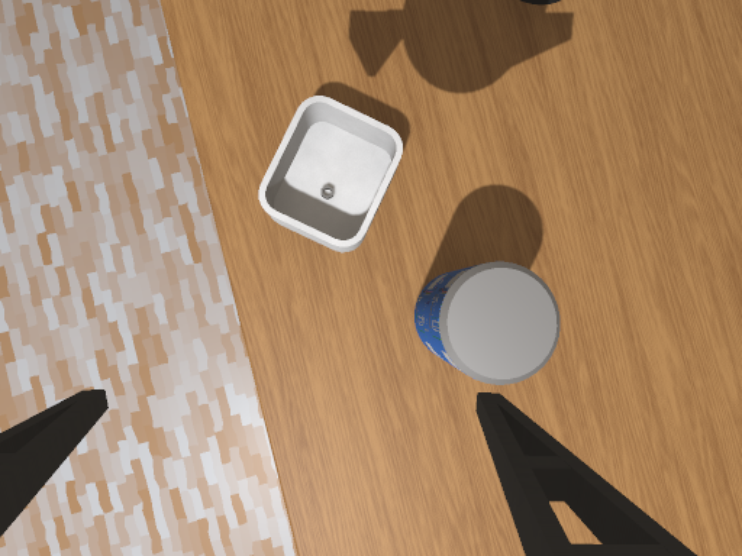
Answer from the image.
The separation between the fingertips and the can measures 19.6 cm.
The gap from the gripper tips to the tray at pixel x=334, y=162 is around 30.8 cm.
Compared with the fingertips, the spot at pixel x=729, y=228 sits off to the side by 32.8 cm right.
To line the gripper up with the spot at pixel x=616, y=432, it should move 22.3 cm right and 18.8 cm down.
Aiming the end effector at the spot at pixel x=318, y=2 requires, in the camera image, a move up.
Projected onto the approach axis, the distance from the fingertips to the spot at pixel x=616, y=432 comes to 24.2 cm.
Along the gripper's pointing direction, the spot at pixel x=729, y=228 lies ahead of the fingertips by 30.6 cm.
